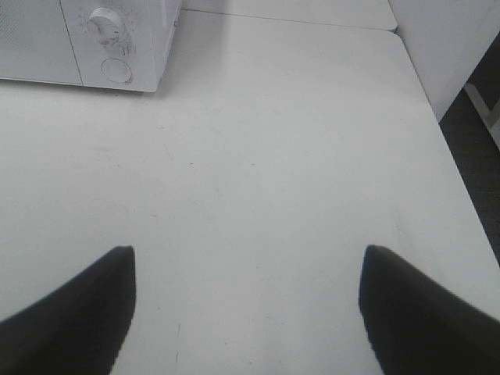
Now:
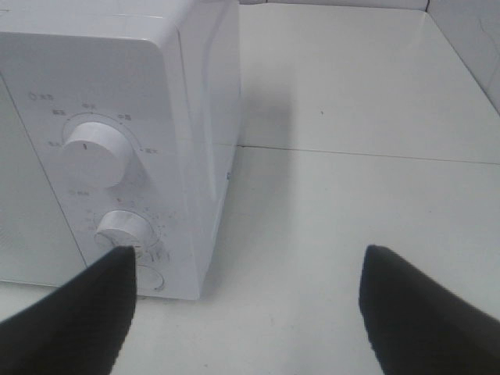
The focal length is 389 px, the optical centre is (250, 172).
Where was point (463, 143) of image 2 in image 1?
[356, 17]
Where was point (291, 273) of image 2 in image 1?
[220, 86]
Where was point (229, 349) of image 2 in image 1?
[177, 122]
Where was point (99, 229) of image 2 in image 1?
[90, 17]
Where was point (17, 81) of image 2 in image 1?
out of view
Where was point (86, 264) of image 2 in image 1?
[75, 58]
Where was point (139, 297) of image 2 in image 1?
[114, 93]
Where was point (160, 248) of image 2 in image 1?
[129, 43]
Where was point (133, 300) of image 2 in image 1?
on the gripper
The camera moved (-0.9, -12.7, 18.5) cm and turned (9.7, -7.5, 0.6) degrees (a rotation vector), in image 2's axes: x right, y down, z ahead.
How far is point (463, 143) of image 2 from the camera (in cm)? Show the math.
Match in image 1: (356, 17)
Lens distortion: small
With the camera's turn undone = (356, 17) rotated by (-9.7, 7.5, -0.6) degrees = (405, 83)
Shift in y = 83 − 143 = -60 px
Pixels from centre = 83 − 172 = -89 px
Depth = (focal length × move down − pixels from centre × move ahead) ÷ shift = (389 × (-12.7) − (-89) × 18.5) ÷ (-60) = (-4940.3 − (-1646.5)) ÷ (-60) = -3293.8 ÷ (-60) = 54.9 cm
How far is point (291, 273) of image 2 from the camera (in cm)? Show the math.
Match in image 1: (220, 86)
Lens distortion: small
With the camera's turn undone = (220, 86) rotated by (-9.7, 7.5, -0.6) degrees = (271, 153)
Shift in y = 153 − 273 = -120 px
Pixels from centre = 153 − 172 = -19 px
Depth = (focal length × move down − pixels from centre × move ahead) ÷ shift = (389 × (-12.7) − (-19) × 18.5) ÷ (-120) = (-4940.3 − (-351.5)) ÷ (-120) = -4588.8 ÷ (-120) = 38.2 cm
